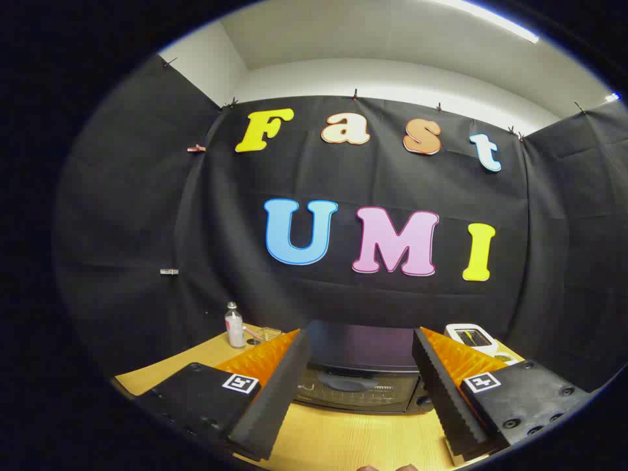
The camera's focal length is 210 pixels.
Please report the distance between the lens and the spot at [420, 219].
84.2 cm
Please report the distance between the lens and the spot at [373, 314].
81.0 cm
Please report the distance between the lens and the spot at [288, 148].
96.5 cm
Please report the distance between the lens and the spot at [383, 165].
90.0 cm
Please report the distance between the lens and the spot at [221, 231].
91.6 cm
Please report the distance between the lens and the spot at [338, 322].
82.8 cm
